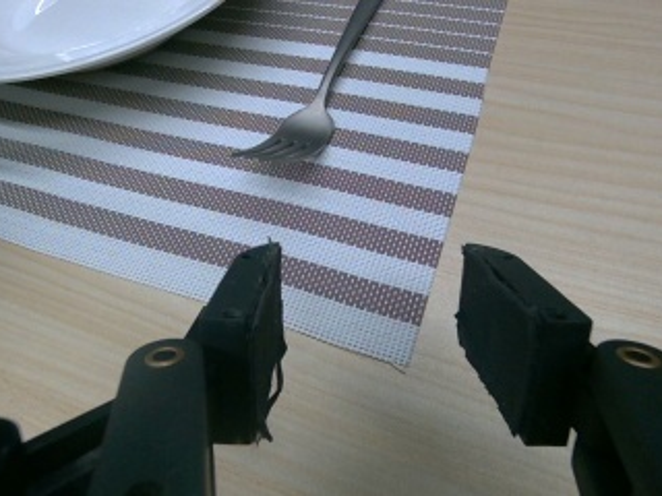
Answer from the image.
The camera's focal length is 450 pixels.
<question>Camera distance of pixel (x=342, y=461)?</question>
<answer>The estimated depth of pixel (x=342, y=461) from the camera is 12.7 centimetres.</answer>
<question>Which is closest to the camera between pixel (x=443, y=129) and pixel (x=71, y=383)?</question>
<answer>When pixel (x=443, y=129) and pixel (x=71, y=383) are compared by distance to the camera, the closer is pixel (x=71, y=383).</answer>
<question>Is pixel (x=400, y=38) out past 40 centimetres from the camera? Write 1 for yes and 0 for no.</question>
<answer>0</answer>
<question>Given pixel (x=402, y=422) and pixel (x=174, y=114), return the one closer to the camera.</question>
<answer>Between pixel (x=174, y=114) and pixel (x=402, y=422), the nearer to the camera turns out to be pixel (x=402, y=422).</answer>
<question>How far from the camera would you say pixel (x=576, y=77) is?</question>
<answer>The photo places pixel (x=576, y=77) at a depth of 20.4 centimetres.</answer>
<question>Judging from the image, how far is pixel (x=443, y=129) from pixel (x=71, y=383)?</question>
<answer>The direct distance between pixel (x=443, y=129) and pixel (x=71, y=383) works out to 17.0 centimetres.</answer>
